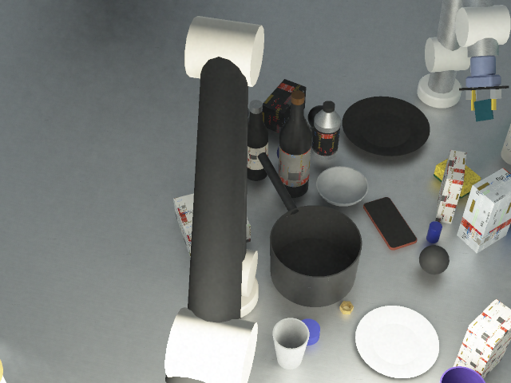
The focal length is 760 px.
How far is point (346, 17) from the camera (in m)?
2.39
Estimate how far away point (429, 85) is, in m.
2.10
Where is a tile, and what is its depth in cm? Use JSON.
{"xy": [483, 110], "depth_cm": 180.5}
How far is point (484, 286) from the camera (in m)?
1.70
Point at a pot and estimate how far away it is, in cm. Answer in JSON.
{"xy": [311, 250], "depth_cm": 176.8}
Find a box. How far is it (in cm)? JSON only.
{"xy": [279, 104], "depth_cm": 199.7}
